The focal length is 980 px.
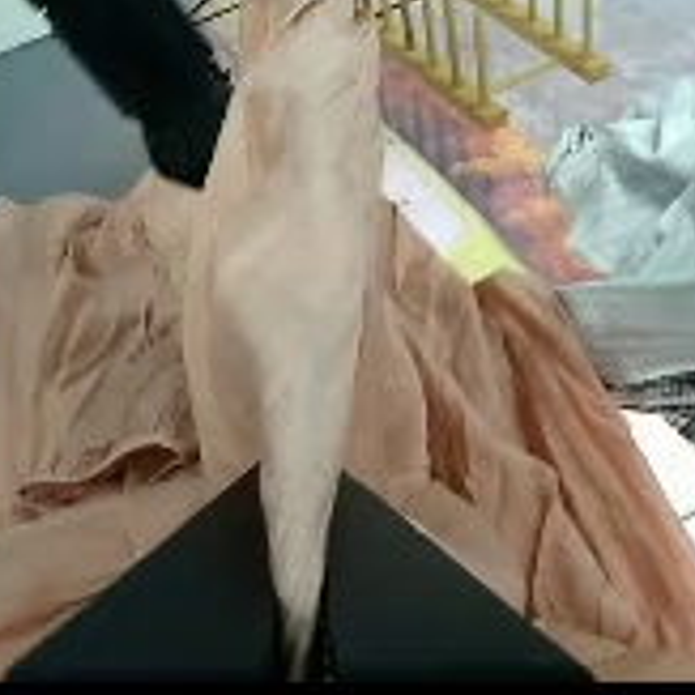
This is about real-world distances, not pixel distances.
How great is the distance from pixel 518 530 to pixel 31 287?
0.417 metres

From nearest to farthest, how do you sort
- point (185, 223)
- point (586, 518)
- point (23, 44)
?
1. point (586, 518)
2. point (185, 223)
3. point (23, 44)

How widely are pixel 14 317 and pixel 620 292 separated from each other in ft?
1.406

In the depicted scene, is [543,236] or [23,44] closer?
[543,236]

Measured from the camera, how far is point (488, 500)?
1.730 ft

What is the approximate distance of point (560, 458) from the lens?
0.559 m

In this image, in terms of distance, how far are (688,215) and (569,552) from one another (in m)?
0.216

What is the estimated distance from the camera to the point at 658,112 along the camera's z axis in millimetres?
637

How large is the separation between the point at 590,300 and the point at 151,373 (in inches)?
11.10

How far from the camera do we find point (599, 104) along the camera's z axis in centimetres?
80.9

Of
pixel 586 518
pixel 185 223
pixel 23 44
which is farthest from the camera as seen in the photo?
pixel 23 44

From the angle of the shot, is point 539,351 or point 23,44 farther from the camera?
point 23,44

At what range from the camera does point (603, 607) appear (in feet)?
1.632

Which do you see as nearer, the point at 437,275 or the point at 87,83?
the point at 437,275

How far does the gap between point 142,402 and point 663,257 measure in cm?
32.8

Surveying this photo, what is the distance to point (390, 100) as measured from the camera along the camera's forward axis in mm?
860

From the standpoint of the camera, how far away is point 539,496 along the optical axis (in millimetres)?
530

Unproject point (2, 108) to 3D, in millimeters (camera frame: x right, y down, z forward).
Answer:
(-341, -236, 956)

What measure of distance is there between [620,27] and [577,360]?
1.400 feet

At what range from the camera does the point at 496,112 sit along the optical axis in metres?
0.814

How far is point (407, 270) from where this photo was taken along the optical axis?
26.23 inches

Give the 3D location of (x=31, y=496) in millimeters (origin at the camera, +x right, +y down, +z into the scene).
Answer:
(-190, 90, 576)

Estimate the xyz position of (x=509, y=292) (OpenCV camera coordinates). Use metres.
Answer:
(0.102, -0.035, 0.627)
